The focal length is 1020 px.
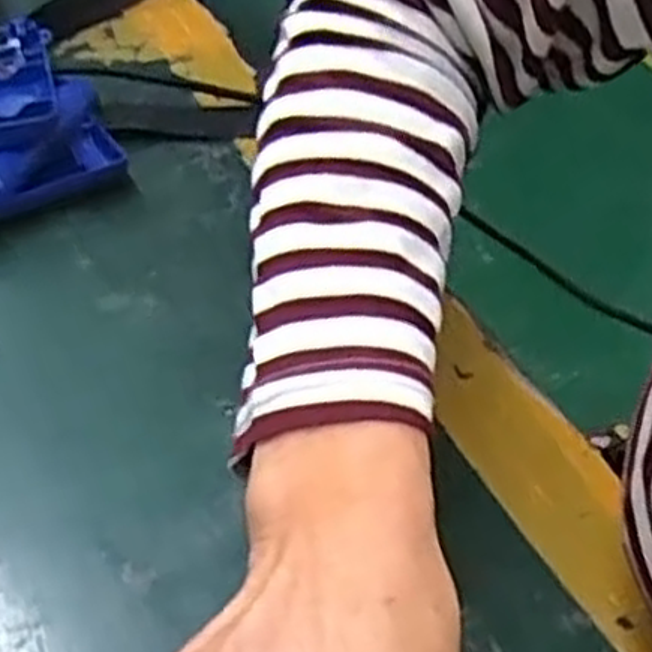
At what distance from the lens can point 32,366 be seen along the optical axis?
1.331ft

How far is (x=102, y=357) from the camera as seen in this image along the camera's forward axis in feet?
1.348

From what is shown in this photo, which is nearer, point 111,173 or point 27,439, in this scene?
point 27,439

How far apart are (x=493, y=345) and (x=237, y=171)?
15.4cm

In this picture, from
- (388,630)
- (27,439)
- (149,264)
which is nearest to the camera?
(388,630)

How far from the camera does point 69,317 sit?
427mm

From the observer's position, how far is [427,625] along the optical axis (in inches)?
9.80

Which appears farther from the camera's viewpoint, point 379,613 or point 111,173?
point 111,173

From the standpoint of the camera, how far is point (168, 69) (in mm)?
546

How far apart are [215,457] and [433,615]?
0.146 m

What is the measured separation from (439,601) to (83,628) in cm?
13.7

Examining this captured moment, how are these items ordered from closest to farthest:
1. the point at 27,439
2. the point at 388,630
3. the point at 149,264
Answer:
the point at 388,630 < the point at 27,439 < the point at 149,264

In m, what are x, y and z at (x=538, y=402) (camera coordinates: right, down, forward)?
(0.083, 0.031, 0.411)

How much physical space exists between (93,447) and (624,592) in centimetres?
19.7

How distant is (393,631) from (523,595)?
0.119 m

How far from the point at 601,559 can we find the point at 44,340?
23.2cm

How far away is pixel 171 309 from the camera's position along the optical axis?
0.430 m

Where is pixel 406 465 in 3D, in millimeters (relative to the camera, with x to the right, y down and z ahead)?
(21, 37, 271)

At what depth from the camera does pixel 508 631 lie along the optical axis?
13.38 inches

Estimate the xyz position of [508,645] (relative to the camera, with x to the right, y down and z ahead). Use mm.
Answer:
(60, 105, 337)

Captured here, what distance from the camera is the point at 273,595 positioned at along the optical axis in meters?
0.254

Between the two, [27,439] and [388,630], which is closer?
[388,630]

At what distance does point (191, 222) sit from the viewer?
471 mm
